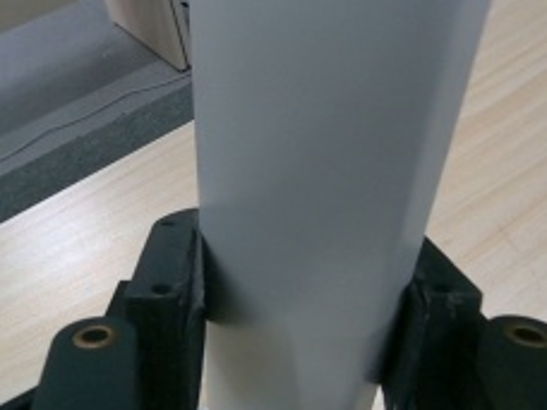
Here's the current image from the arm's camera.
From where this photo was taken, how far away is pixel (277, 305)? about 8.3 cm
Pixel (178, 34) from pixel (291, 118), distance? about 162.6 cm
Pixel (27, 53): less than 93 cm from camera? no
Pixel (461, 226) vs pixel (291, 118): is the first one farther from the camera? yes
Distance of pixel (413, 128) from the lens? about 6.3 cm
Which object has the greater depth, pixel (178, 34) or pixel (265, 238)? pixel (178, 34)
